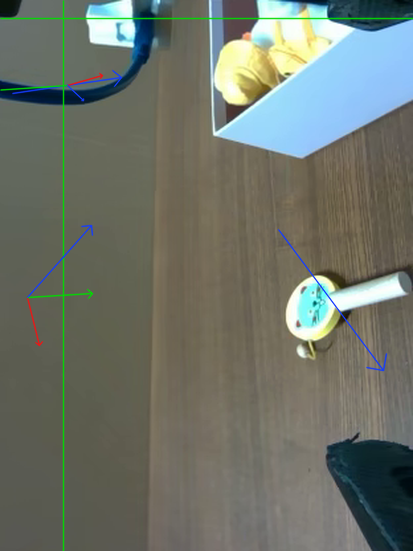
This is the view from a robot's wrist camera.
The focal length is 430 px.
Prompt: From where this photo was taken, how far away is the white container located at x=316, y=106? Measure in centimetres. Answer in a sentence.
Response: The camera is separated from the white container located at x=316, y=106 by 27.1 centimetres.

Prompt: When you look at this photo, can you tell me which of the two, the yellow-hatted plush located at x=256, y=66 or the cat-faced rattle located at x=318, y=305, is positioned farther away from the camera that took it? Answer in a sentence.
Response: Between the yellow-hatted plush located at x=256, y=66 and the cat-faced rattle located at x=318, y=305, the more distant from the lens is the cat-faced rattle.

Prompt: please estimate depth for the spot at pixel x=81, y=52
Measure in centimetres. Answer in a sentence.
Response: The spot at pixel x=81, y=52 has a depth from the camera of 59.4 centimetres.

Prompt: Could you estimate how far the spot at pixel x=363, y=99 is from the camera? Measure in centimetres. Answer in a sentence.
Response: The picture puts the spot at pixel x=363, y=99 at a depth of 27.0 centimetres.

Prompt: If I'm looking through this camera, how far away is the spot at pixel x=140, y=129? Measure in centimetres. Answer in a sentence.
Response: The depth of the spot at pixel x=140, y=129 is 63.2 centimetres.

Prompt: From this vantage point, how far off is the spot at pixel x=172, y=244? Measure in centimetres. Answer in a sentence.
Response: The spot at pixel x=172, y=244 has a depth from the camera of 57.1 centimetres.

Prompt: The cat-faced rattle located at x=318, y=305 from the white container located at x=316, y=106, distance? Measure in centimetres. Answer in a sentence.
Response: As the crow flies, the cat-faced rattle located at x=318, y=305 to the white container located at x=316, y=106 is 13.9 centimetres.

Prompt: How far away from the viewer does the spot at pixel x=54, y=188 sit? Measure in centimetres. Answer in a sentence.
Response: The camera is separated from the spot at pixel x=54, y=188 by 55.8 centimetres.

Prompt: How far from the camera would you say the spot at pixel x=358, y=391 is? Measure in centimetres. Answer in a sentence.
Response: From the lens, the spot at pixel x=358, y=391 is about 30.5 centimetres away.

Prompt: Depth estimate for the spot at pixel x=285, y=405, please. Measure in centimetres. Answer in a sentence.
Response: In this image, the depth of the spot at pixel x=285, y=405 is roughly 36.9 centimetres.

